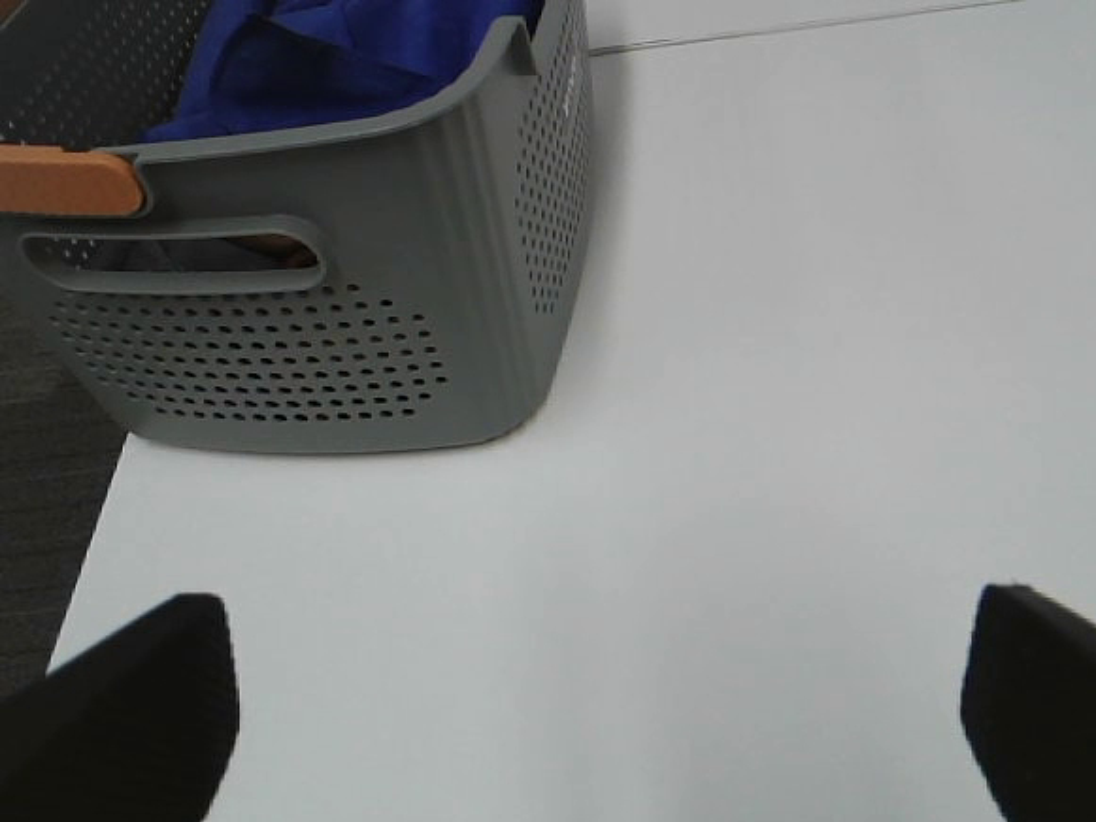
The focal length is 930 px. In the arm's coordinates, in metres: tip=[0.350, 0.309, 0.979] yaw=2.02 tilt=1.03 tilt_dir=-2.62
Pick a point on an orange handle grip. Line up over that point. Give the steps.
Orange handle grip: pixel (44, 180)
Going straight down, the gripper lands: below the picture
Gap right in the picture: about -0.198 m
Gap up in the picture: about 0.211 m
Picture right, in the arm's axes = (cos(yaw), sin(yaw)) = (cos(2.02), sin(2.02)) = (-0.434, 0.901)
Picture up, in the arm's axes = (-sin(yaw), cos(yaw)) = (-0.901, -0.434)
Move = gap right * picture right + gap up * picture up = -0.198 * (-0.434, 0.901) + 0.211 * (-0.901, -0.434) = (-0.104, -0.270) m
New position = tip + move = (0.350, 0.309) + (-0.104, -0.270) = (0.246, 0.039) m
Distance to move = sqrt((-0.104)^2 + (-0.270)^2) = 0.289 m
Lined up to begin with (within 0.02 m)? 0.289 >= 0.02, so no
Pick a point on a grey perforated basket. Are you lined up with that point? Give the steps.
Grey perforated basket: pixel (442, 208)
Going straight down, the gripper lands: below the picture
Gap right in the picture: about -0.069 m
Gap up in the picture: about 0.223 m
Picture right, in the arm's axes = (cos(yaw), sin(yaw)) = (cos(2.02), sin(2.02)) = (-0.434, 0.901)
Picture up, in the arm's axes = (-sin(yaw), cos(yaw)) = (-0.901, -0.434)
Move = gap right * picture right + gap up * picture up = -0.069 * (-0.434, 0.901) + 0.223 * (-0.901, -0.434) = (-0.171, -0.159) m
New position = tip + move = (0.350, 0.309) + (-0.171, -0.159) = (0.179, 0.150) m
Distance to move = sqrt((-0.171)^2 + (-0.159)^2) = 0.233 m
Lined up (within 0.02 m)? 0.233 >= 0.02, so no
